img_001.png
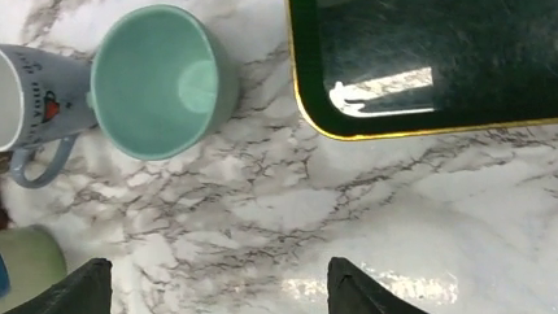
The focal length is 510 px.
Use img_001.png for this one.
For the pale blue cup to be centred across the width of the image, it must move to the right.
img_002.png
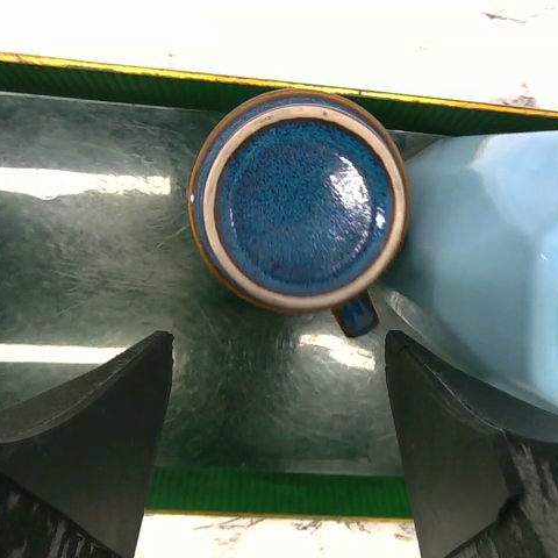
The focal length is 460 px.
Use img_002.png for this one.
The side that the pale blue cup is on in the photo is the right.
